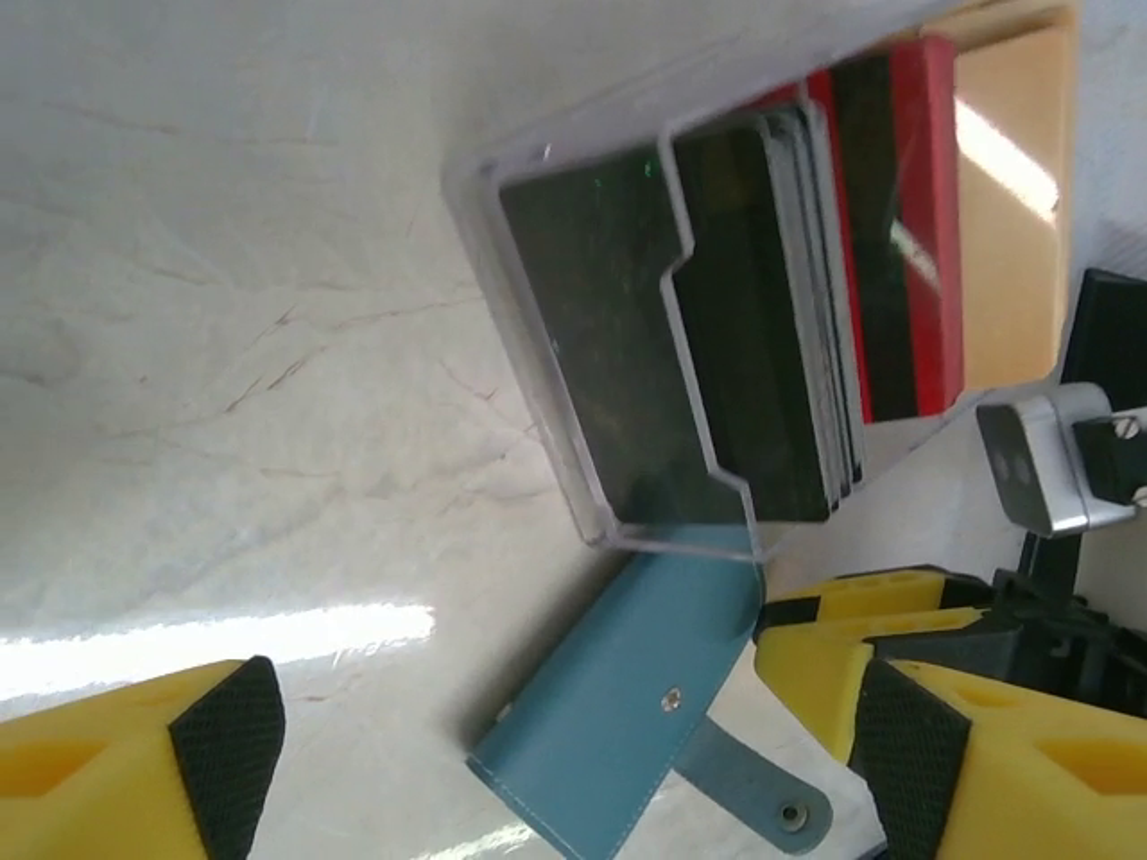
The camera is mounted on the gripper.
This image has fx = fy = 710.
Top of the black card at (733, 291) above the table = 55 mm.
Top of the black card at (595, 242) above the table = 38 mm.
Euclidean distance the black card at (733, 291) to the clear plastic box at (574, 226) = 35 mm.
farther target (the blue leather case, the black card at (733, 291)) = The blue leather case.
